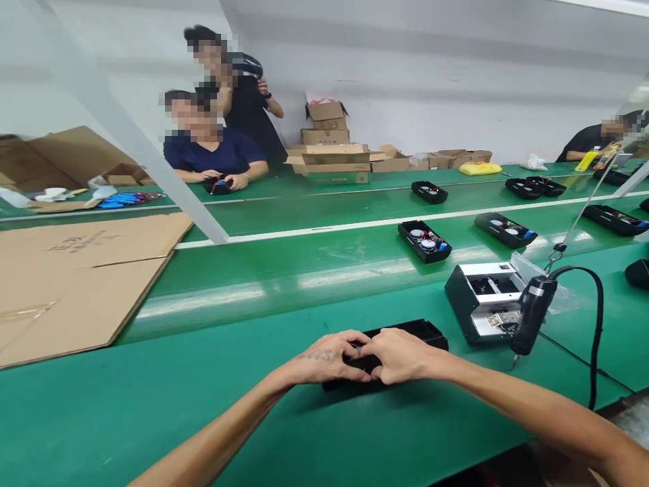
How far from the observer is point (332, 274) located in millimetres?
666

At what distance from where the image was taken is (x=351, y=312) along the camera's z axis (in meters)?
0.53

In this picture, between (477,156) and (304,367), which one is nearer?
(304,367)

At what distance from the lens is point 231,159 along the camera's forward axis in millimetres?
1506

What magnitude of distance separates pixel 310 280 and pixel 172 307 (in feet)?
1.12

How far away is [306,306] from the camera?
1.920 ft

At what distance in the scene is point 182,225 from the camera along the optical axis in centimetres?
153.6

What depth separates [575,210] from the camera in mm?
710

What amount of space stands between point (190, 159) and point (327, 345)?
1605 mm

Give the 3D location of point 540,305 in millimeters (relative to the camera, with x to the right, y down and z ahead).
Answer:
(358, 143, 269)

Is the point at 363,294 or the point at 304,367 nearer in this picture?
the point at 304,367

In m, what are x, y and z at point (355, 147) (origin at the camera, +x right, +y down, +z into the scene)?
(0.193, -0.792, 1.320)

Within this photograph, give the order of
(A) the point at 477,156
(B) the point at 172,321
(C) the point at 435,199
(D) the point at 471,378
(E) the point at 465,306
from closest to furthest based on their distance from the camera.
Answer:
1. (D) the point at 471,378
2. (E) the point at 465,306
3. (B) the point at 172,321
4. (C) the point at 435,199
5. (A) the point at 477,156

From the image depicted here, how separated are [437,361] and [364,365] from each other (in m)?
0.13

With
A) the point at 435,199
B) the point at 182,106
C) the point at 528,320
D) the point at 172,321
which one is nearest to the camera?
the point at 528,320

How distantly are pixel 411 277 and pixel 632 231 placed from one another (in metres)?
1.00

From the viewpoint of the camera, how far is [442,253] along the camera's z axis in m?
0.60

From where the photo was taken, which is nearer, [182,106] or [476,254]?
[476,254]

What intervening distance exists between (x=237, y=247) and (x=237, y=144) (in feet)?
3.50

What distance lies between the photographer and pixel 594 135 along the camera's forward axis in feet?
3.84

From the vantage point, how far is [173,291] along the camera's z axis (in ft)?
2.44

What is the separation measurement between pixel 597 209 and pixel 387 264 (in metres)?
1.02

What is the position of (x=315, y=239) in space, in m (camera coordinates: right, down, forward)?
(-0.024, -0.019, 0.816)
